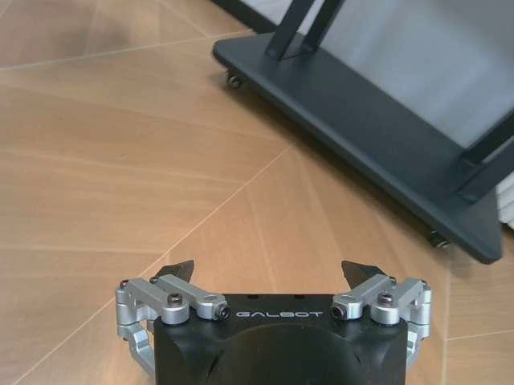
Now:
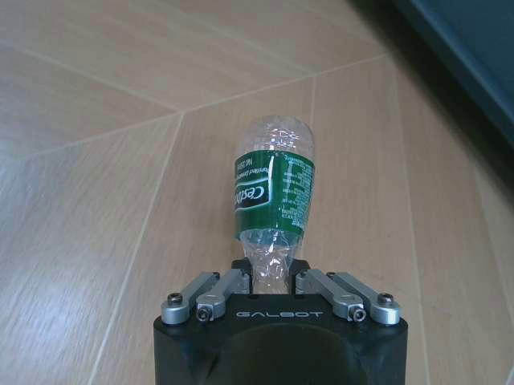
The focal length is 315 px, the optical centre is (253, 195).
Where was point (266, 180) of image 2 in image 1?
hidden
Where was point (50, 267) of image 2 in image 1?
out of view
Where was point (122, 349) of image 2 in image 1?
out of view
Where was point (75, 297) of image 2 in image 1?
out of view
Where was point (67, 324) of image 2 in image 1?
out of view
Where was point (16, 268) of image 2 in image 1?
out of view
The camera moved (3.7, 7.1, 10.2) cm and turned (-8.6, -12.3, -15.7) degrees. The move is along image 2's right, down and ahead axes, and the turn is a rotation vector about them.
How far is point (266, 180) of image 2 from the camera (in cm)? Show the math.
Match in image 1: hidden, so can't triangulate
Depth by eye ≈ 18.6 cm
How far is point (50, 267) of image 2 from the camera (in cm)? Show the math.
Match in image 1: out of view, so can't triangulate
Depth by eye ≈ 20.0 cm
